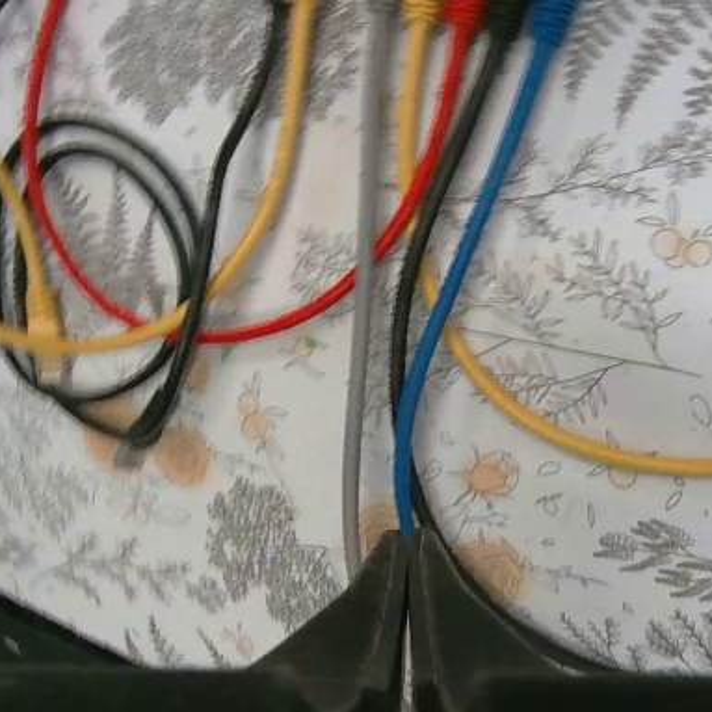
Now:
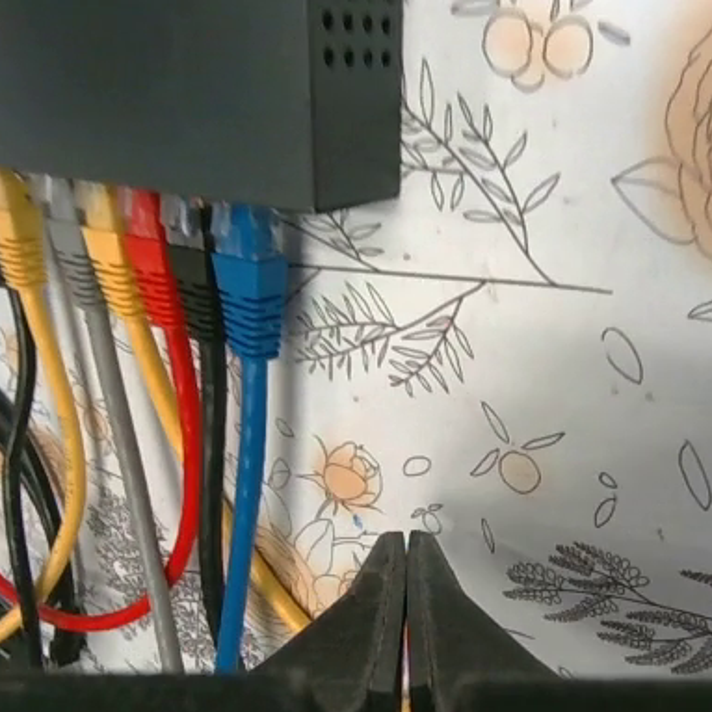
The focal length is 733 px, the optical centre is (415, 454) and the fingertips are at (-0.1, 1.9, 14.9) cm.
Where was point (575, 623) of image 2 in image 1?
[640, 572]
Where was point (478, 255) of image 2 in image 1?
[624, 346]
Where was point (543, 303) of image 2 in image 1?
[658, 378]
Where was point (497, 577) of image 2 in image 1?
[591, 542]
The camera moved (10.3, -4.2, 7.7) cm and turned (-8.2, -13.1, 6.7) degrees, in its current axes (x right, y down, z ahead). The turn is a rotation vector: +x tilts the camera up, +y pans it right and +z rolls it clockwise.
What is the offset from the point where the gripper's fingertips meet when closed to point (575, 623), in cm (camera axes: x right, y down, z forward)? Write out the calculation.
Same point in image 1: (640, 572)
Lens distortion: small
Without the rotation = (640, 572) rotated by (8.2, 13.1, -6.7) degrees = (845, 433)
Parallax in x = 845 - 575 = 270 px
Pixels from centre = 845 - 415 = 430 px
Depth = (focal length * move right - pixels from centre * move ahead) / parallax = (733 * 10.3 - 430 * 7.7) / 270 = (7549.9 - 3311) / 270 = 4238.9 / 270 = 15.7 cm
Right of the camera = (x - centre x) * depth / focal length = (575 - 415) * 15.7 / 733 = 3.4 cm
Down from the camera = (y - centre y) * depth / focal length = (623 - 454) * 15.7 / 733 = 3.6 cm
From the fingertips = (right, down, depth) - fingertips = (3.4, 3.6, 15.7) - (-0.1, 1.9, 14.9) = (3.5, 1.7, 0.8) cm
Would closing now pinch that exact spot? maybe
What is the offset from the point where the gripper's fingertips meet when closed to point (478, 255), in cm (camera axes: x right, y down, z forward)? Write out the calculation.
Same point in image 1: (624, 346)
Lens distortion: small
Without the rotation = (624, 346) rotated by (8.2, 13.1, -6.7) degrees = (810, 181)
Parallax in x = 810 - 478 = 332 px
Pixels from centre = 810 - 415 = 395 px
Depth = (focal length * move right - pixels from centre * move ahead) / parallax = (733 * 10.3 - 395 * 7.7) / 332 = (7549.9 - 3041.5) / 332 = 4508.4 / 332 = 13.6 cm
Right of the camera = (x - centre x) * depth / focal length = (478 - 415) * 13.6 / 733 = 1.2 cm
Down from the camera = (y - centre y) * depth / focal length = (255 - 454) * 13.6 / 733 = -3.7 cm
From the fingertips = (right, down, depth) - fingertips = (1.2, -3.7, 13.6) - (-0.1, 1.9, 14.9) = (1.3, -5.6, -1.3) cm
Would closing now pinch that exact spot? no
